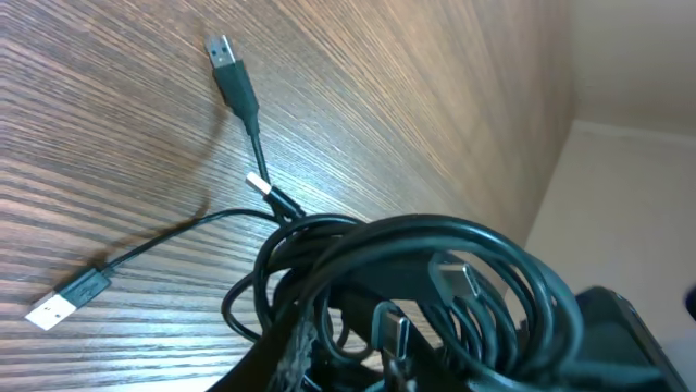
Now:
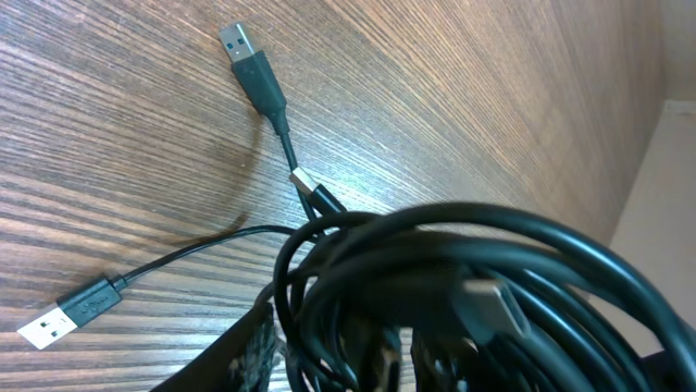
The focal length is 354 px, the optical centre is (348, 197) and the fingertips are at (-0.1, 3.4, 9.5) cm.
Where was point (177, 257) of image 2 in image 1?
[155, 240]
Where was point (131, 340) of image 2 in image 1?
[108, 313]
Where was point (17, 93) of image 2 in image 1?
[27, 89]
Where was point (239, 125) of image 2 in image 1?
[216, 126]
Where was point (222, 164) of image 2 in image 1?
[199, 159]
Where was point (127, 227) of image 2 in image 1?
[113, 211]
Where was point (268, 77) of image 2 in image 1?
[244, 84]
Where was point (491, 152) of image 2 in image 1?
[428, 158]
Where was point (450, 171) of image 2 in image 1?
[393, 173]
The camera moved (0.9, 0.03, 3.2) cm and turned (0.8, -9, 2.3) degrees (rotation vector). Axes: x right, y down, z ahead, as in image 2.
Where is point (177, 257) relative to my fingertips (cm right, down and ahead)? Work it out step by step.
In image 1: (155, 240)
Lens distortion: small
Corrected for the turn = (155, 240) rotated by (-0.8, 9, -2.3) degrees = (223, 248)
Disparity in x = 223 − 177 = 46 px
Pixels from centre = 223 − 348 = -125 px
Depth = (focal length × move right − pixels from centre × move ahead) / disparity = (354 × 0.9 − (-125) × 3.2) / 46 = (318.6 − (-400)) / 46 = 718.6 / 46 = 15.6 cm
Right of the camera = (x − centre x) × depth / focal length = (177 − 348) × 15.6 / 354 = -7.5 cm
Down from the camera = (y − centre y) × depth / focal length = (257 − 197) × 15.6 / 354 = 2.6 cm
From the fingertips = (right, down, depth) − fingertips = (-7.5, 2.6, 15.6) − (-0.1, 3.4, 9.5) = (-7.4, -0.8, 6.1) cm
Would the fingertips close on that exact spot? no
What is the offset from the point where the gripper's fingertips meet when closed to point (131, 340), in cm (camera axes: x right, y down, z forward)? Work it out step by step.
In image 1: (108, 313)
Lens distortion: small
Corrected for the turn = (108, 313) rotated by (-0.8, 9, -2.3) degrees = (185, 316)
Disparity in x = 185 − 131 = 54 px
Pixels from centre = 185 − 348 = -163 px
Depth = (focal length × move right − pixels from centre × move ahead) / disparity = (354 × 0.9 − (-163) × 3.2) / 54 = (318.6 − (-521.6)) / 54 = 840.2 / 54 = 15.6 cm
Right of the camera ≈ -9.7 cm
Down from the camera ≈ 6.4 cm
From the fingertips = (right, down, depth) − fingertips = (-9.7, 6.4, 15.6) − (-0.1, 3.4, 9.5) = (-9.6, 3.0, 6.1) cm
Would the fingertips close on that exact spot? no
